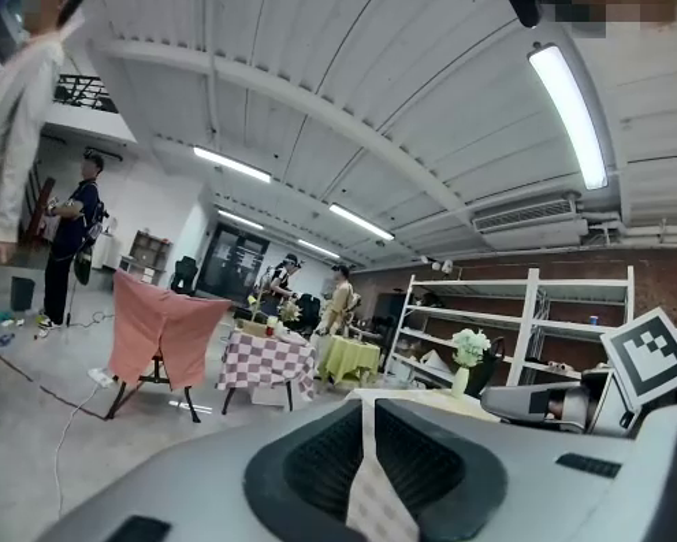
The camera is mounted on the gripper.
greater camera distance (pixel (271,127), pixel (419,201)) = pixel (419,201)
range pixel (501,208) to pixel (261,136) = 3.3 m
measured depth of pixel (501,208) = 2.2 m
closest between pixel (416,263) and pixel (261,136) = pixel (261,136)
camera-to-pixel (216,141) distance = 2.8 m
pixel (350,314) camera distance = 2.8 m
